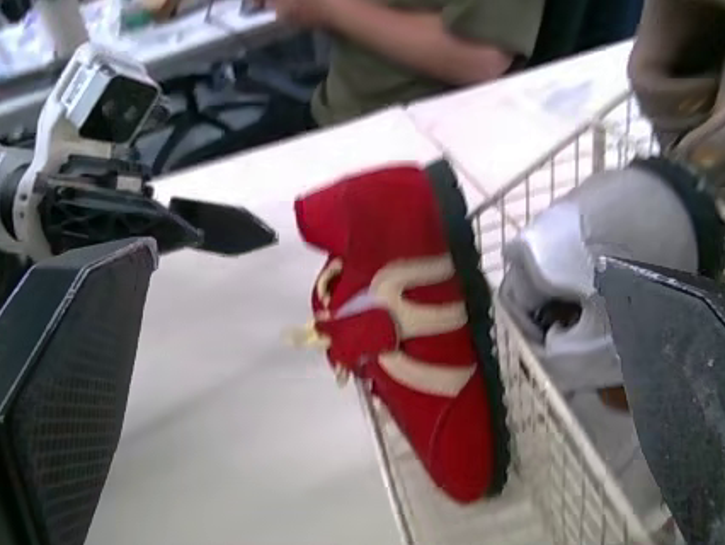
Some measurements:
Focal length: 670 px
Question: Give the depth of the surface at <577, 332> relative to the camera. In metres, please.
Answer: About 0.258m from the camera.

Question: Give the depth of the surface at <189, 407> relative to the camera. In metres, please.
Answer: About 0.429m from the camera.

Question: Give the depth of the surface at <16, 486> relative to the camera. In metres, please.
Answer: About 0.063m from the camera.

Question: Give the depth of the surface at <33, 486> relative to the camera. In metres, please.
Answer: About 0.064m from the camera.

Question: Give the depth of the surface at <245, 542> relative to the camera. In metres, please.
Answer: About 0.349m from the camera.

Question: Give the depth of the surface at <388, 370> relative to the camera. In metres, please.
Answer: About 0.267m from the camera.

